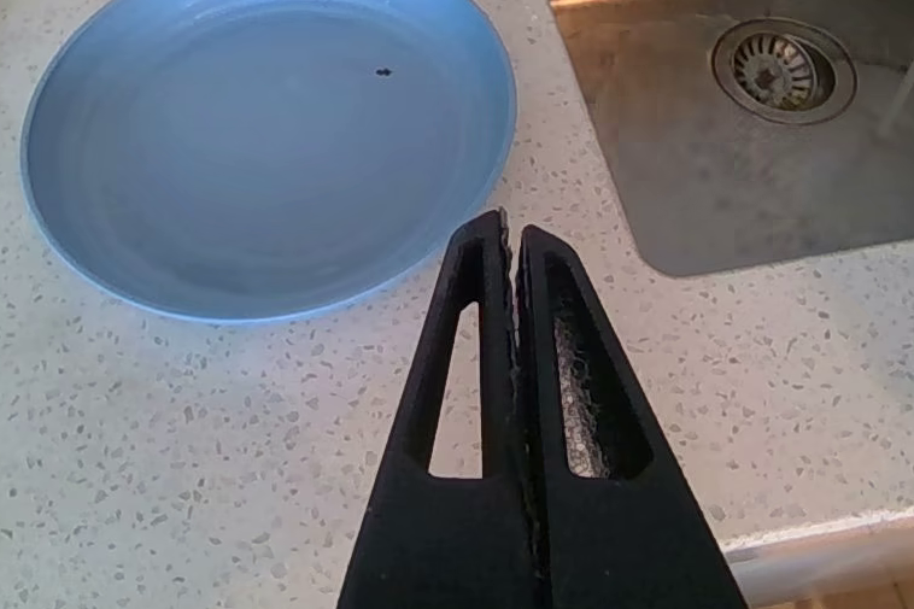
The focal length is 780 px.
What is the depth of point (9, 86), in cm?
36.1
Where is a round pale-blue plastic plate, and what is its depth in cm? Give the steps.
Position in the image: (269, 123)
Edges: (20, 162), (514, 103)
Size in pixels = √((514 − 20)² + (162 − 103)²) = 498 px
Real size ≈ 20.0 cm
Distance = focal length × real size ÷ size in pixels = 780 × 20.0 ÷ 498 = 31.3 cm
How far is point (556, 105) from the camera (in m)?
0.352
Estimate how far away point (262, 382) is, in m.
0.291
